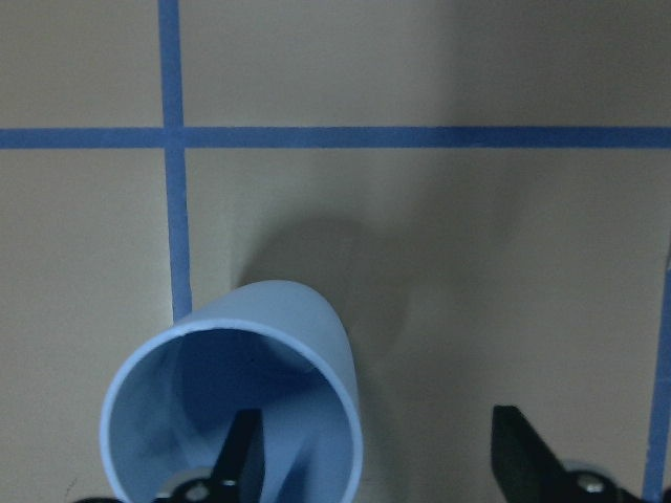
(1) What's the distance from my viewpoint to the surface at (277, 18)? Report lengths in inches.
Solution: About 9 inches from the camera.
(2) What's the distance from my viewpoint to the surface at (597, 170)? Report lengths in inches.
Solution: About 9 inches from the camera.
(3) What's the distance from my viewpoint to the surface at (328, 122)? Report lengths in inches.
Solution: About 9 inches from the camera.
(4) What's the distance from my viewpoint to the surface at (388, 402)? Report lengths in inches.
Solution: About 10 inches from the camera.
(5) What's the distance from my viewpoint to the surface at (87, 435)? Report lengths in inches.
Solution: About 10 inches from the camera.
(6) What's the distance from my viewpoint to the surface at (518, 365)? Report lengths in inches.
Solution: About 9 inches from the camera.
